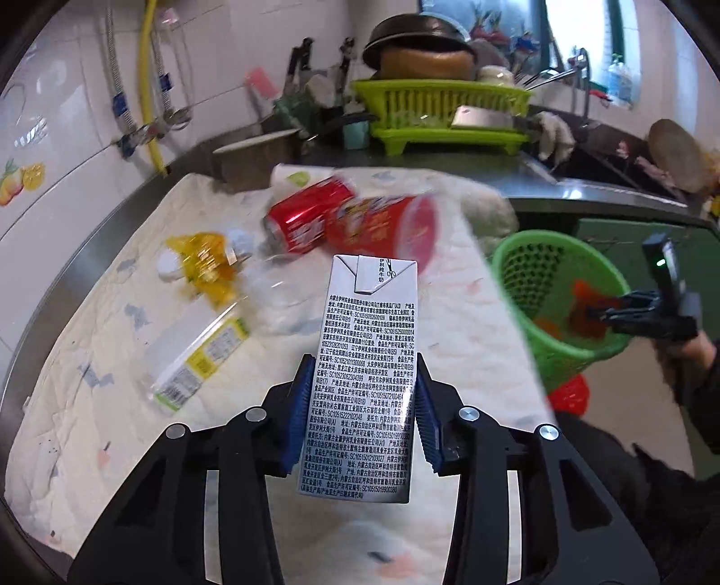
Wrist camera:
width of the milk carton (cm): 4
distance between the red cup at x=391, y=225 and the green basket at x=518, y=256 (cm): 33
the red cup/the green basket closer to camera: red cup
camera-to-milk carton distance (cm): 10
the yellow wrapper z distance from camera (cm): 23
